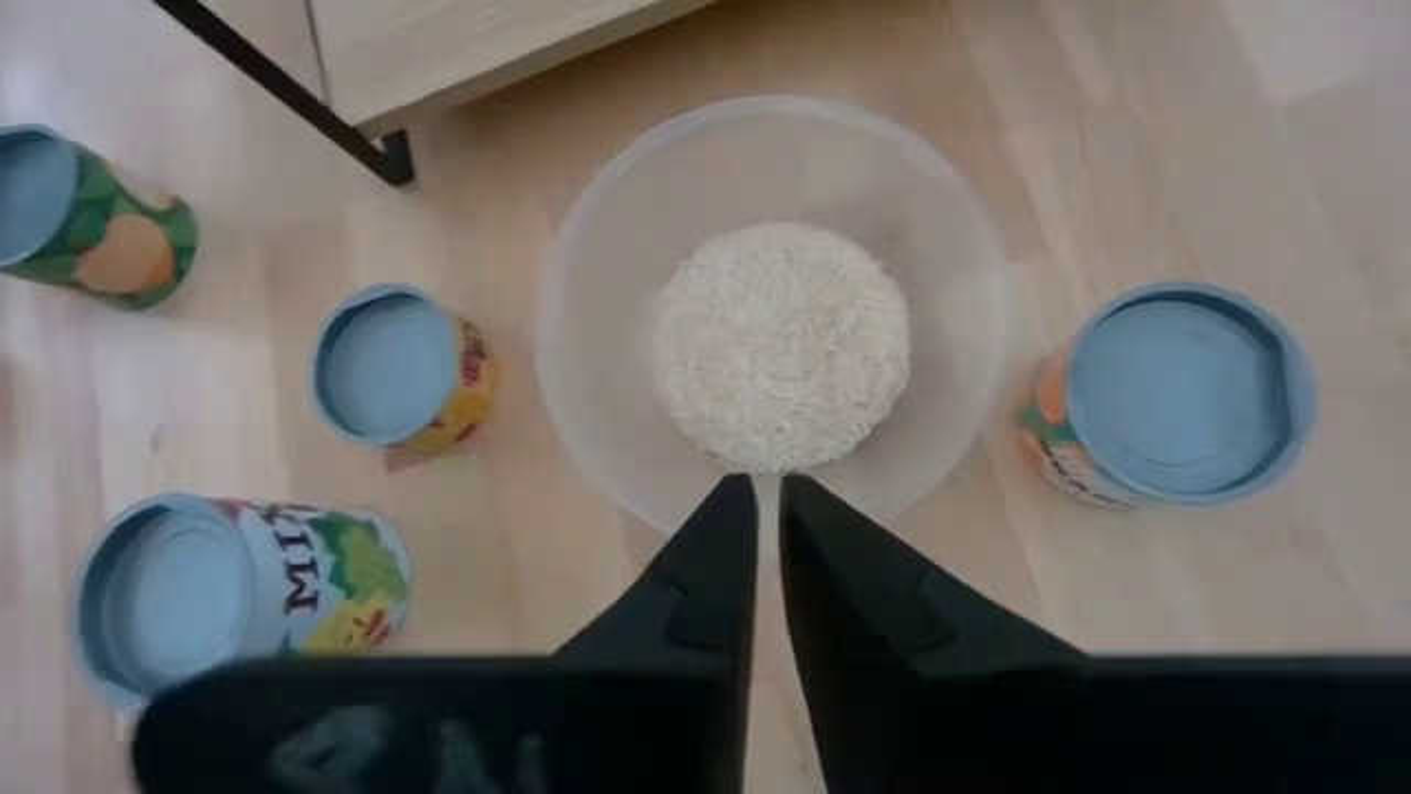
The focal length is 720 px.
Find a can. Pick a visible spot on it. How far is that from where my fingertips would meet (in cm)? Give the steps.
Where the fingertips would meet: at (776, 516), depth ≈ 10.9 cm
Can: at (1169, 411), depth ≈ 20.0 cm
Forward = object depth - fingertip depth = 20.0 - 10.9 = 9.1 cm
Right of the fingertips ≈ 11.9 cm
Down from the fingertips ≈ -1.4 cm
Distance = √(forward² + right² + down²) = √(9.1² + 11.9² + (-1.4)²) = 15.0 cm
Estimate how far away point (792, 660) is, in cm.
26.1
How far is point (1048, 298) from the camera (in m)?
0.269
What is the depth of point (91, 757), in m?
0.299
